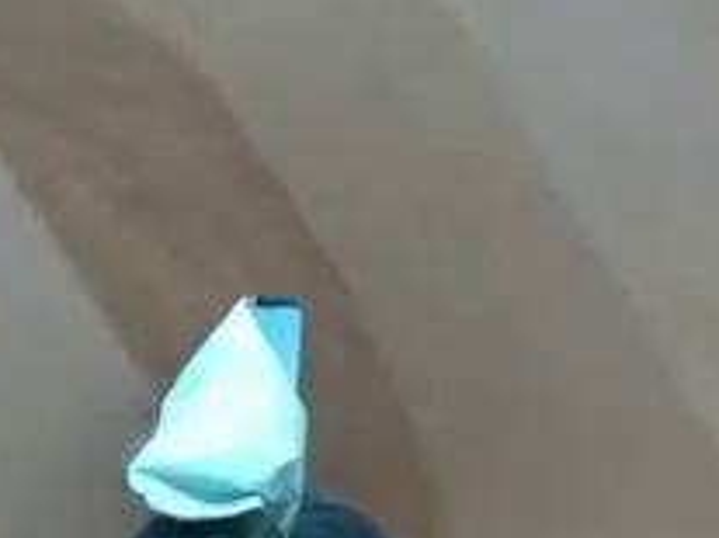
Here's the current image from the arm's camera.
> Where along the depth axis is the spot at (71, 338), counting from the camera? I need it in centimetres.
Approximately 11.1 centimetres.
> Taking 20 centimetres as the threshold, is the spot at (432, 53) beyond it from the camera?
No.
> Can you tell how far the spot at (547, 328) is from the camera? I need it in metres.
Approximately 0.111 metres.
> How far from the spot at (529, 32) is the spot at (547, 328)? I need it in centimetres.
Approximately 2.7 centimetres.
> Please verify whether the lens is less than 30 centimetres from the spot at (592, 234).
Yes.
